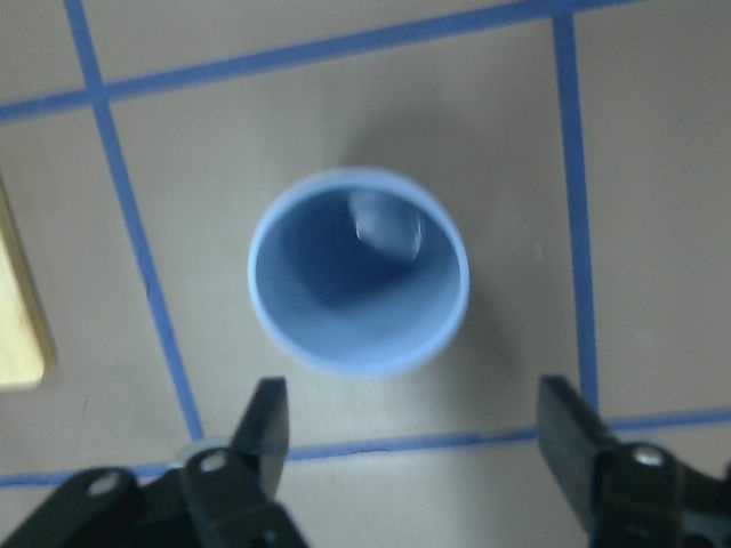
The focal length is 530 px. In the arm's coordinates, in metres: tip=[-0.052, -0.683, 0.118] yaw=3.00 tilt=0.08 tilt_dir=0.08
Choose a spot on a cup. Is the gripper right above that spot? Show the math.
Cup: at (359, 271)
Where the gripper would land: (420, 298)
Gap right in the picture ~ -0.031 m
Gap up in the picture ~ 0.013 m
Picture right, in the arm's axes = (cos(yaw), sin(yaw)) = (cos(3.00), sin(3.00)) = (-0.990, 0.141)
Picture up, in the arm's axes = (-sin(yaw), cos(yaw)) = (-0.141, -0.990)
Move = gap right * picture right + gap up * picture up = -0.031 * (-0.990, 0.141) + 0.013 * (-0.141, -0.990) = (0.029, -0.017) m
Target = tip + move = (-0.052, -0.683) + (0.029, -0.017) = (-0.023, -0.700) m
Distance to move = sqrt(0.029**2 + (-0.017)**2) = 0.034 m
Lined up (within 0.02 m)? 0.034 >= 0.02, so no
